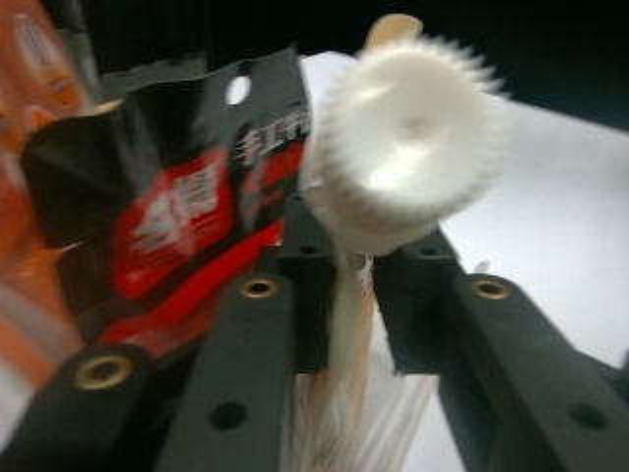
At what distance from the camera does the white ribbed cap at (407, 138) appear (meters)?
0.072 m or so.
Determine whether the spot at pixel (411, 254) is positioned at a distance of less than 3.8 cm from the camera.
No
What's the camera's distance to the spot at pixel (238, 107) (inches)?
Around 4.6 in.
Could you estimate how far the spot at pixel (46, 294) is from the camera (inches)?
About 5.2 in from the camera.
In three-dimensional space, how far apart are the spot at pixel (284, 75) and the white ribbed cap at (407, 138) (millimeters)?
approx 71 mm
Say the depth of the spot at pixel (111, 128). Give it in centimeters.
The depth is 8.4 cm.
